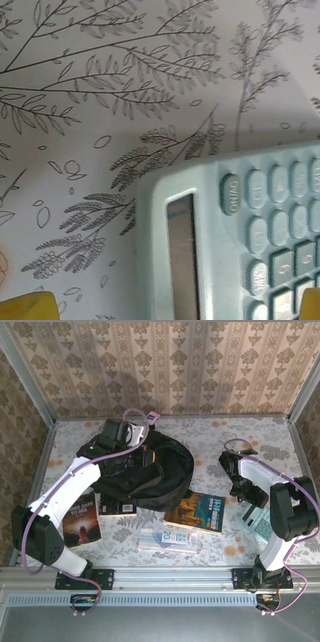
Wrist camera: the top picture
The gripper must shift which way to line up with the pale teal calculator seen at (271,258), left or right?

In this image, the pale teal calculator seen at (271,258) sits on the gripper's right.

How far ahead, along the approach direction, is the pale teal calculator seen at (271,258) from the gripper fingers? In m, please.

The remaining forward travel before the fingers are even with the pale teal calculator seen at (271,258) is 0.05 m.

